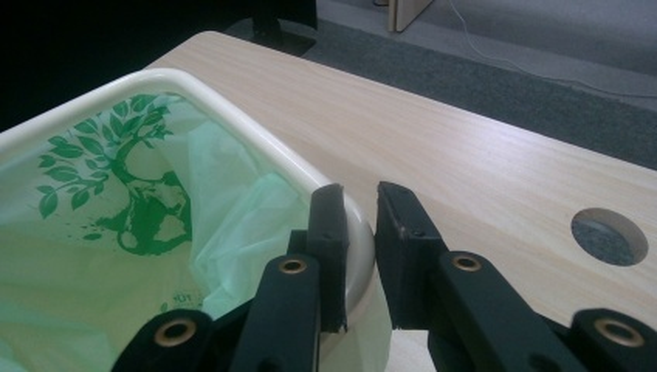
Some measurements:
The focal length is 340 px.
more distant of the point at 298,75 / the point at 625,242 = point at 298,75
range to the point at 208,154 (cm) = 16.0
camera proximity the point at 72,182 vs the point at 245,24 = point at 72,182
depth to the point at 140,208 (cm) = 18.8
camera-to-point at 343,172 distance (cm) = 32.1
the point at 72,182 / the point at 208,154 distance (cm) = 6.4
